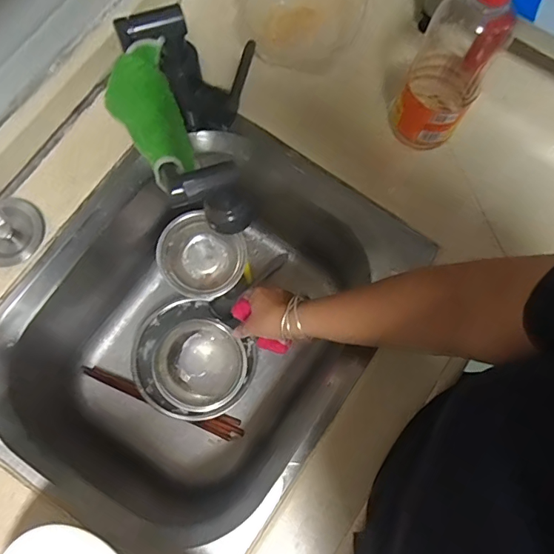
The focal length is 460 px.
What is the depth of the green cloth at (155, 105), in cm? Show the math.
Opposite edges: (123, 53), (164, 189)
True size: about 13.9 cm
Size in the image = sqrt((164 - 123)^2 + (189 - 53)^2) = 142 px
Distance from the camera = focal length * true size / size in the image = 460 * 13.9 / 142 = 45.0 cm
